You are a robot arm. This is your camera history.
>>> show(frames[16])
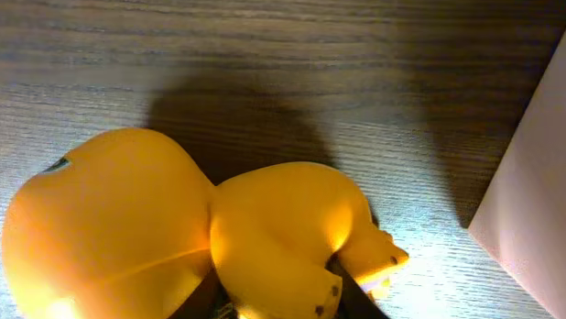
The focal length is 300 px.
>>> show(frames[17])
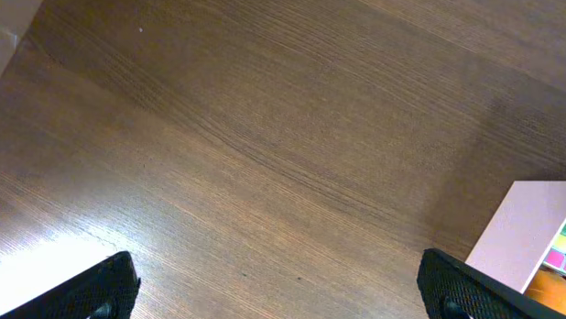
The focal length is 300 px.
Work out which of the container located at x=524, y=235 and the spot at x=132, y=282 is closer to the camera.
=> The spot at x=132, y=282.
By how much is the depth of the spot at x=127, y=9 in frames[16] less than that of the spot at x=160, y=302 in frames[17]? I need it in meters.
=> 0.301 meters.
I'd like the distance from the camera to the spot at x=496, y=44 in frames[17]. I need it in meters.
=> 0.404 meters.
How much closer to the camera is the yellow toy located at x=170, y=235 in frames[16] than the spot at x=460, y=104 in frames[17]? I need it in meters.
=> 0.311 meters.
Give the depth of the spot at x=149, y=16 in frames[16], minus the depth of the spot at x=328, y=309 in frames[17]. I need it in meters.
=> -0.283 meters.
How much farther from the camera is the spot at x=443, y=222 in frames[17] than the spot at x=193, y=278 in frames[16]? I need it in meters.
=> 0.299 meters.
